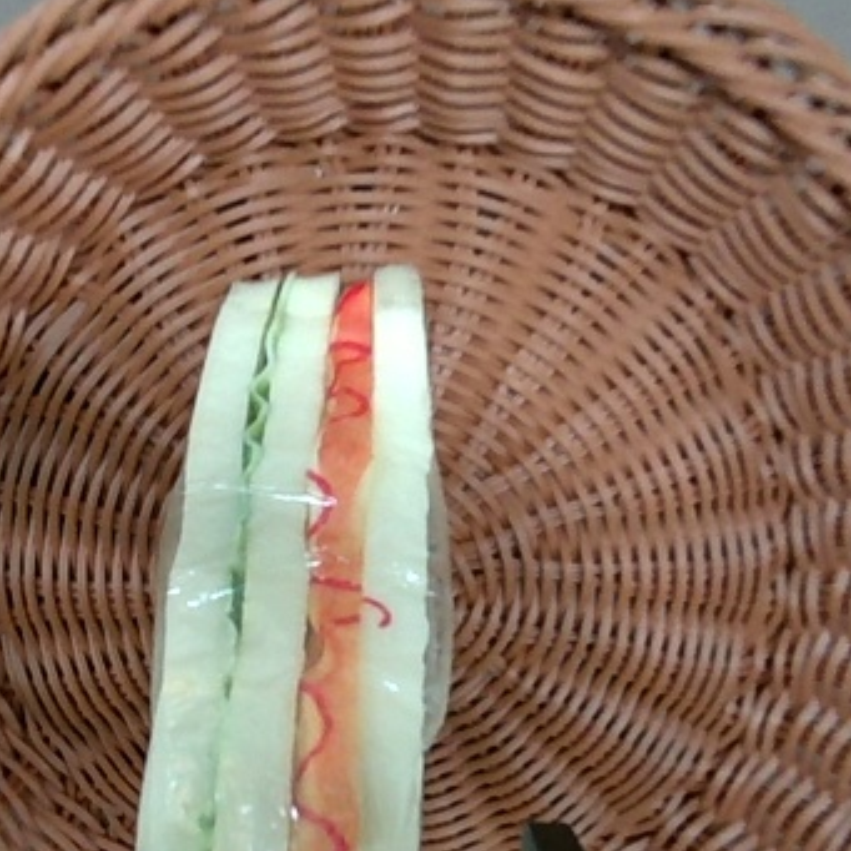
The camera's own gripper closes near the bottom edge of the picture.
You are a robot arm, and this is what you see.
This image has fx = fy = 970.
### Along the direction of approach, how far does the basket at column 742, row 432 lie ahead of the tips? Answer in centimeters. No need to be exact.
9

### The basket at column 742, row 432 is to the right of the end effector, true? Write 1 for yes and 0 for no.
1

